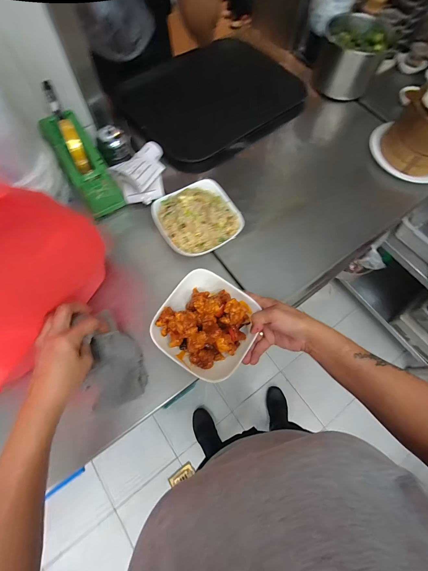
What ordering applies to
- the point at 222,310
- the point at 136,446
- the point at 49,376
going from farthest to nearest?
the point at 136,446
the point at 222,310
the point at 49,376

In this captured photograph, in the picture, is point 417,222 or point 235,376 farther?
point 235,376

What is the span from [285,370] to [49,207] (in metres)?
1.22

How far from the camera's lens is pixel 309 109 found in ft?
2.56

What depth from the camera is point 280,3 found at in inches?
27.89

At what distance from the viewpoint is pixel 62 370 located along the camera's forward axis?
307mm

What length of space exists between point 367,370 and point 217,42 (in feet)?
2.81

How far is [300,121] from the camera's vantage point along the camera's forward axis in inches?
31.54

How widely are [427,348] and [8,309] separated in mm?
1434

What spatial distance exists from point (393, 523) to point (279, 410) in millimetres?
1138

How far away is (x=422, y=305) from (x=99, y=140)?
1.23m

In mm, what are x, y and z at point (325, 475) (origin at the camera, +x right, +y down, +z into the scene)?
(91, 155, 212)

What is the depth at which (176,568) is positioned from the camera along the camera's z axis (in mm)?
176

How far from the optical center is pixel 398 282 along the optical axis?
105.1 centimetres

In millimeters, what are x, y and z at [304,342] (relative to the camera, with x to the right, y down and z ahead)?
(129, 81, 373)

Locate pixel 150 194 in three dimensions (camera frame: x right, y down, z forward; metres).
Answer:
(-0.133, -0.188, 0.536)

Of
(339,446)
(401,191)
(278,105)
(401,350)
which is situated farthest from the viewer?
(401,350)

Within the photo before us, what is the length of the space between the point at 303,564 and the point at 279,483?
52mm

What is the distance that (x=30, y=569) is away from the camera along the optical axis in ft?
0.86

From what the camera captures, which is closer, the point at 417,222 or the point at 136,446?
the point at 417,222

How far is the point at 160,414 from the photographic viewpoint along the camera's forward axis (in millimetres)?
1197

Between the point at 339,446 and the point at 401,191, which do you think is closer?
the point at 339,446

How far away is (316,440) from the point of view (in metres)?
0.26
